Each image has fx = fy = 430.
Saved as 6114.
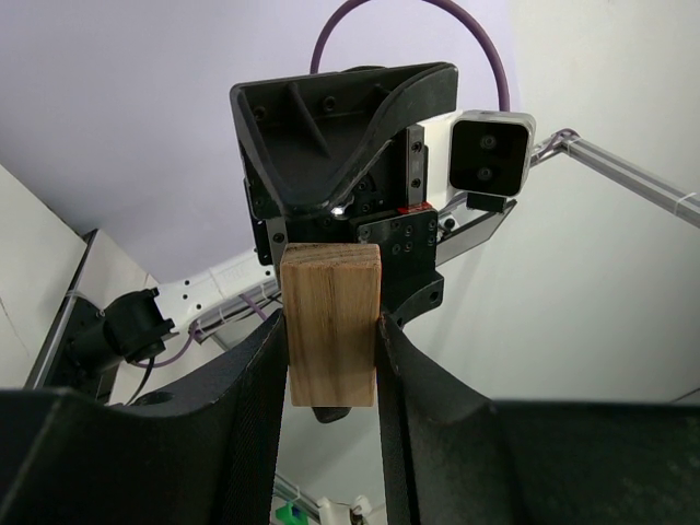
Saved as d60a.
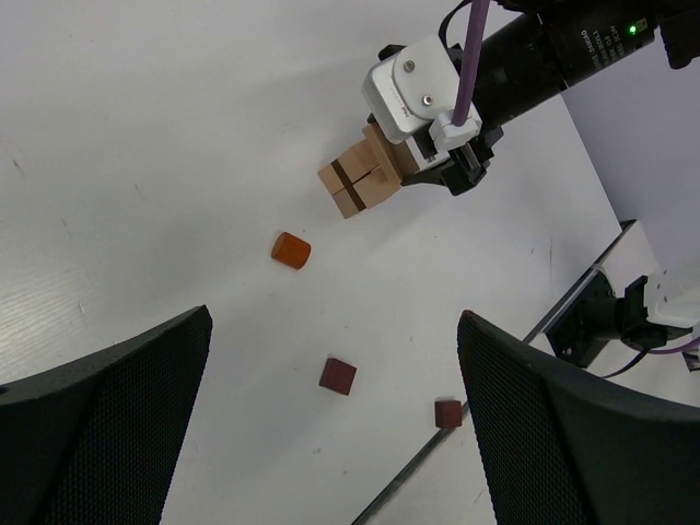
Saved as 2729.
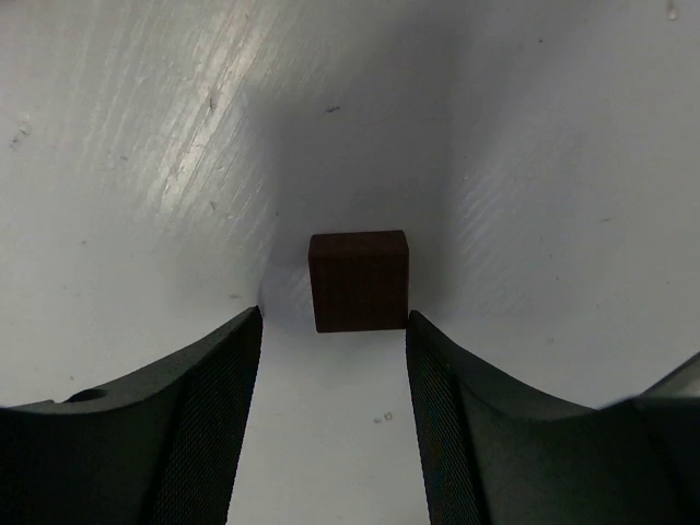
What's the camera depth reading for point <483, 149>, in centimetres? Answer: 12 centimetres from the camera.
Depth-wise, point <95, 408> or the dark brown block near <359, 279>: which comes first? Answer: Pretty sure it's point <95, 408>.
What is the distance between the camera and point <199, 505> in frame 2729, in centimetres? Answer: Its depth is about 9 centimetres.
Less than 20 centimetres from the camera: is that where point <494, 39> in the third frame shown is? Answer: yes
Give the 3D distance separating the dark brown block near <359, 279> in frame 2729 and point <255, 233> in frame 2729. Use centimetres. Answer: Just about 4 centimetres.
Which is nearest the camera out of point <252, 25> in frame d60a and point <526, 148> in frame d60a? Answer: I'd say point <252, 25> in frame d60a.
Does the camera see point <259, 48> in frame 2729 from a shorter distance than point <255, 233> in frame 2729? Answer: yes
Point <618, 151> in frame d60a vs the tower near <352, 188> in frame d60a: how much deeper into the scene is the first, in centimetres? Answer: It's 34 centimetres farther away.
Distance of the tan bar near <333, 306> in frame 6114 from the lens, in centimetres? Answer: Maybe 14 centimetres.
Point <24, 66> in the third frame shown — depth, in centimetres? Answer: 11 centimetres from the camera.
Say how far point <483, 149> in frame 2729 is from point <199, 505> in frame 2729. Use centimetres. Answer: The distance is about 12 centimetres.
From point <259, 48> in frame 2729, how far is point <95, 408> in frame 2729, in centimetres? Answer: Close to 9 centimetres.
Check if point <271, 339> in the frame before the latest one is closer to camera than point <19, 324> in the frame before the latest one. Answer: no
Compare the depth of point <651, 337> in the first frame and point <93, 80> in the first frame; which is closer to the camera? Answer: Should be point <93, 80> in the first frame.
